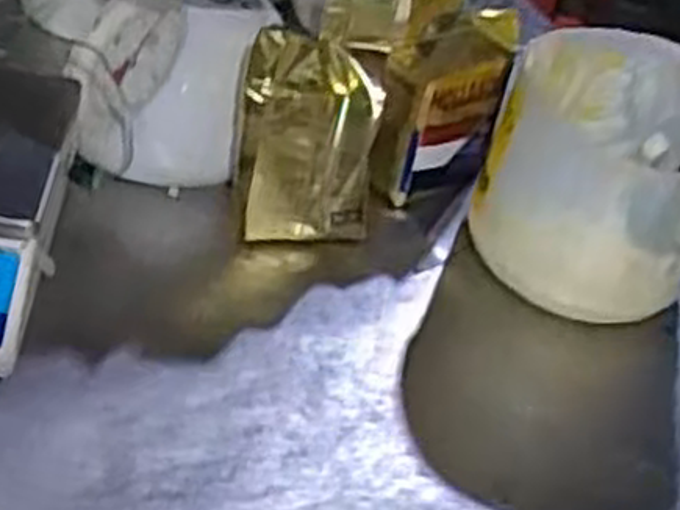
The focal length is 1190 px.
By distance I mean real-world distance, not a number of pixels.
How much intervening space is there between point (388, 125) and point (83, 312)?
0.27m

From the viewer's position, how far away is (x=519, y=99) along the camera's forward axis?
0.88 m

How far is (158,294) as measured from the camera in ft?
2.55

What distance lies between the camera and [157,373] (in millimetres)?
721

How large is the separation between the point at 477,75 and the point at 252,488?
1.165ft

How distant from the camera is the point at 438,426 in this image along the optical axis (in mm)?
759

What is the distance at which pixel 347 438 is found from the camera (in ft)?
2.40

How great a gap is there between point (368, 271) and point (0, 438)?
0.29m

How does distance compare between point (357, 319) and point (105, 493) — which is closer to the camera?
point (105, 493)

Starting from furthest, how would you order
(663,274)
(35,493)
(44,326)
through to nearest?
1. (663,274)
2. (44,326)
3. (35,493)

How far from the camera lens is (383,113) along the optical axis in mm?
841

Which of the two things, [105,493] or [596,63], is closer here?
[105,493]

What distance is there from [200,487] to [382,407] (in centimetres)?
14.3

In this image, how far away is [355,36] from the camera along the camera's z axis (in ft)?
2.61

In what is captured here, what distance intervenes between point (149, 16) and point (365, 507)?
408 millimetres

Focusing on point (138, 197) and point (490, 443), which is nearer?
point (490, 443)

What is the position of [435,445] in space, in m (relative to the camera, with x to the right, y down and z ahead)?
(0.058, 0.118, 0.751)

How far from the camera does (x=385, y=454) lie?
2.419ft

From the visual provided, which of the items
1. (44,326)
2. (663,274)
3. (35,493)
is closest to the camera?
(35,493)

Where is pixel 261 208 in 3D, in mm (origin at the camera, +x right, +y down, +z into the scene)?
(-54, -32, 824)

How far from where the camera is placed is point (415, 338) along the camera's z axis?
2.618ft

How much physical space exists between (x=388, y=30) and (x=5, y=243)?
295 millimetres

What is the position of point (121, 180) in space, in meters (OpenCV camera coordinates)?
(-0.161, -0.055, 0.866)
